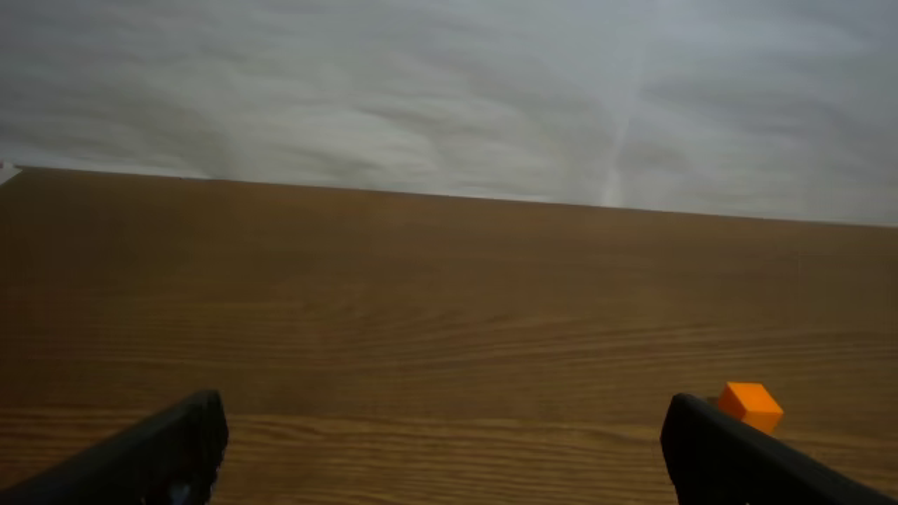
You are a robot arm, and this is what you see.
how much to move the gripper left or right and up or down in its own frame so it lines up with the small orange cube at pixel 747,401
20.1 centimetres right, then 15.6 centimetres down.
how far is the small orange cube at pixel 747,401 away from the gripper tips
Approximately 30.9 centimetres.
